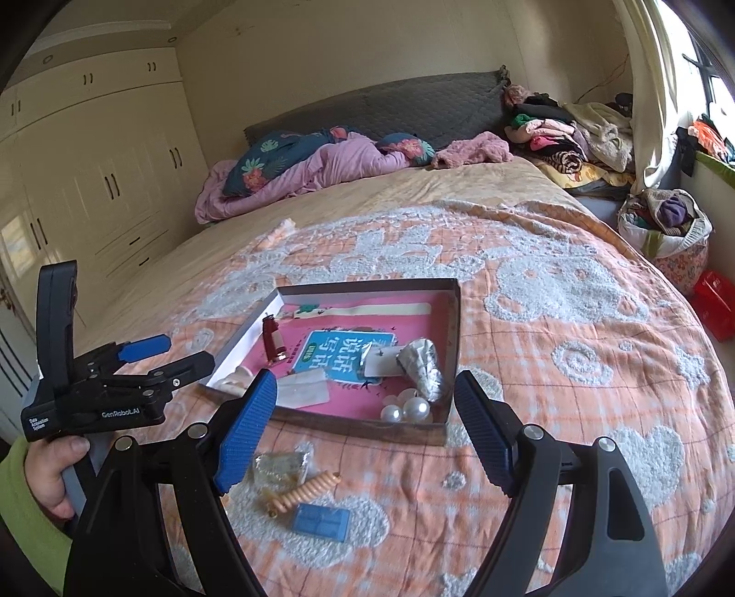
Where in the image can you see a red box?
(714,303)

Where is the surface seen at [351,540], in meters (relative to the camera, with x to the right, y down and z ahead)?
(-0.011, 0.198, 0.171)

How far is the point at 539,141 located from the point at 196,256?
5.820 ft

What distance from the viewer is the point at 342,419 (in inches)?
9.17

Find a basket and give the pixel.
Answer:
(666, 229)

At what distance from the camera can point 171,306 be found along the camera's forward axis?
64.3 cm

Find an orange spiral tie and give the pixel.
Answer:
[305, 493]

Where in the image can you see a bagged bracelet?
[278,466]

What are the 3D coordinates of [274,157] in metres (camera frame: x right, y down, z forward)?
(-0.514, -0.822, 1.397)

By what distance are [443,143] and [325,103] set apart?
3.209 ft

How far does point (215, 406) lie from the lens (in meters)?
0.32

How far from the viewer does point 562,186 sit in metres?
1.09

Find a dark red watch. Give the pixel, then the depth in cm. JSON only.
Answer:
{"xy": [273, 342], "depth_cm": 34.8}

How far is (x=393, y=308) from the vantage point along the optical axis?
40.8 centimetres

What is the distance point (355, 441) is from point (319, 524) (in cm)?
9.3

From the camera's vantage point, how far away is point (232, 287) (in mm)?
625

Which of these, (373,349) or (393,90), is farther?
(393,90)

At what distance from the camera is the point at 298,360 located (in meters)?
0.36

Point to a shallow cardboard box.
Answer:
[452, 321]

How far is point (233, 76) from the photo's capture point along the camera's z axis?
1.81 meters

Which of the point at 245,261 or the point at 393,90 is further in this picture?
the point at 393,90

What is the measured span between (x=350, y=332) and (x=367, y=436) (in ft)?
0.54

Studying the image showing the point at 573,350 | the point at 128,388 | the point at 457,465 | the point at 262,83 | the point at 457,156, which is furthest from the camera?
the point at 262,83
